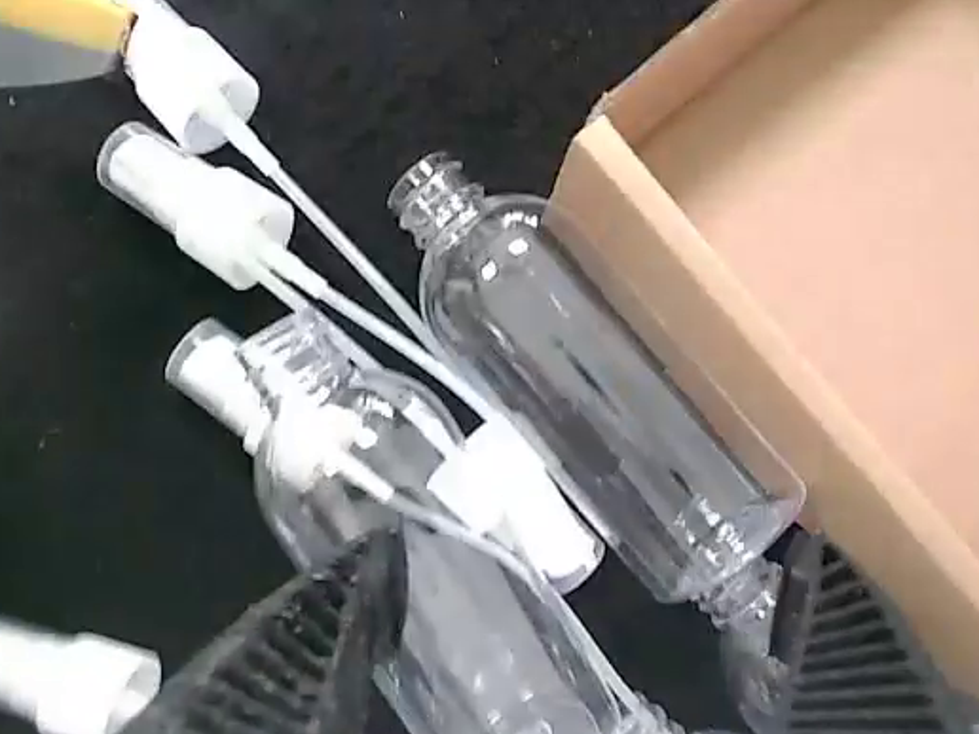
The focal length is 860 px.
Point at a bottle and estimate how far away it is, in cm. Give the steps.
Position in the image: (511, 308)
Edges: (400, 181), (747, 560)
Span in pixels = sqrt((747 - 400)^2 + (560 - 181)^2) = 514 px
Real span: about 11.6 cm
Distance = focal length * real span / span in pixels = 860 * 11.6 / 514 = 19.4 cm
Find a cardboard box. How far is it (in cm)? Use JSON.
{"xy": [835, 194], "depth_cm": 22.7}
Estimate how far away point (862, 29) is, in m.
0.23
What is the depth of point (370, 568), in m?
0.12
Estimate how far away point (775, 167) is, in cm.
22.6
